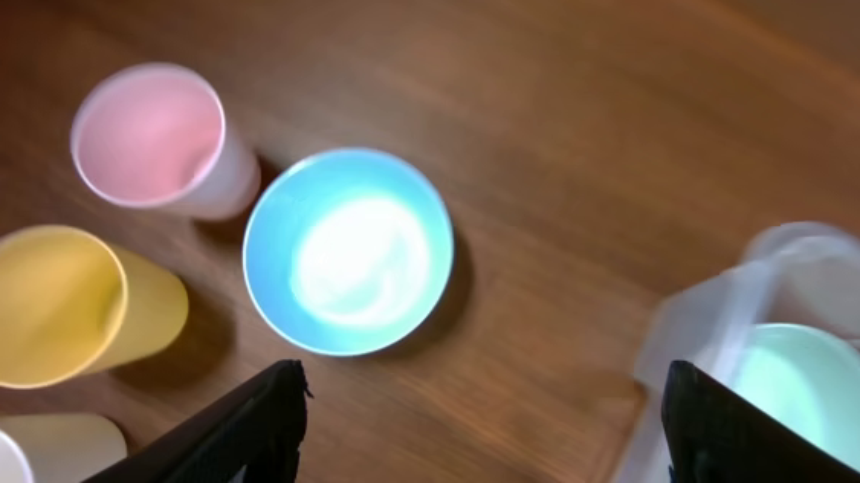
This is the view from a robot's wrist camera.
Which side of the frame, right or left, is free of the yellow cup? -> Right.
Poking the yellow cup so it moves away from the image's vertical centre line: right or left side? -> Right.
